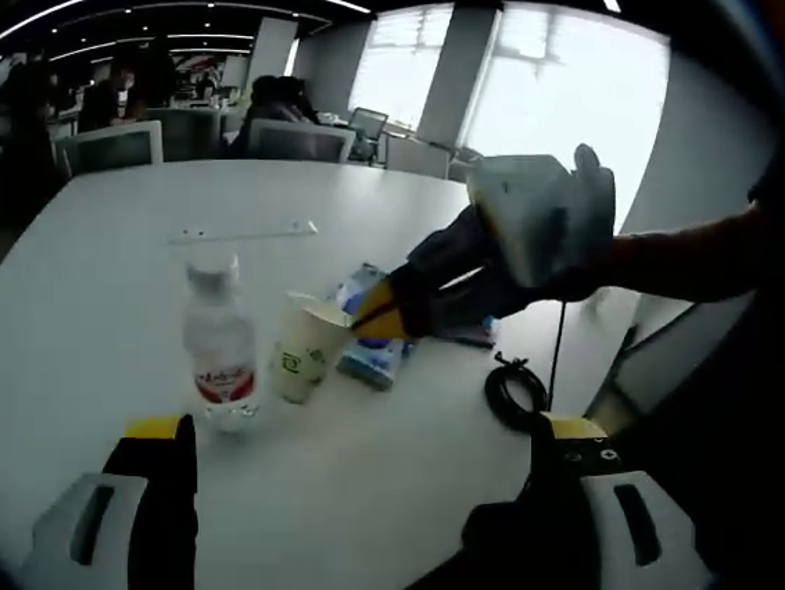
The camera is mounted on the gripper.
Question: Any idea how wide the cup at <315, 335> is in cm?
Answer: 5.3

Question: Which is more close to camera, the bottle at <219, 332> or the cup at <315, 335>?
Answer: bottle

